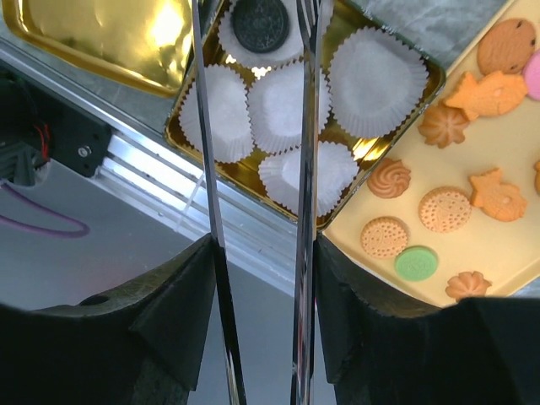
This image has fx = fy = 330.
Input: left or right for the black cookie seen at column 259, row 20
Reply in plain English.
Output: Aligning the TCP with the black cookie seen at column 259, row 20 requires a shift to the left.
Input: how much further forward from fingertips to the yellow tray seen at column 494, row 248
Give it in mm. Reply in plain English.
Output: The remaining forward travel before the fingers are even with the yellow tray seen at column 494, row 248 is 103 millimetres.
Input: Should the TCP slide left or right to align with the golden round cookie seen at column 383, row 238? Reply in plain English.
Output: To bring the tool in line with the golden round cookie seen at column 383, row 238, nudge it right.
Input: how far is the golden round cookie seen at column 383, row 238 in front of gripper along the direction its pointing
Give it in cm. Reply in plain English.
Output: To be level with the golden round cookie seen at column 383, row 238, the gripper must still advance 11.1 centimetres.
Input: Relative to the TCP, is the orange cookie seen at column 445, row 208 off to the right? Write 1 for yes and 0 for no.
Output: 1
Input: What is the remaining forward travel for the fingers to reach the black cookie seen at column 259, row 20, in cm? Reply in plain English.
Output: Moving straight along its axis, the tool tip reaches the level of the black cookie seen at column 259, row 20 after 20.1 centimetres.
